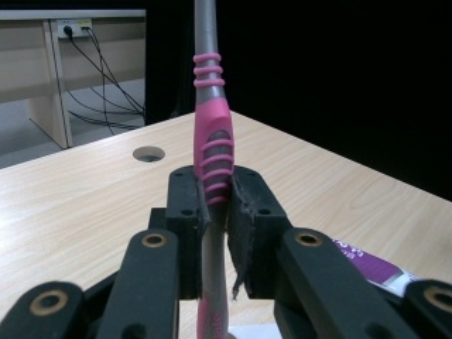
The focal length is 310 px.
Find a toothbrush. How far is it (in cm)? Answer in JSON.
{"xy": [213, 130], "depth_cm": 8.9}
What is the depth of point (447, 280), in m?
0.304
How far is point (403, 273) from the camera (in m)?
0.276
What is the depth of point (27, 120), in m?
2.017
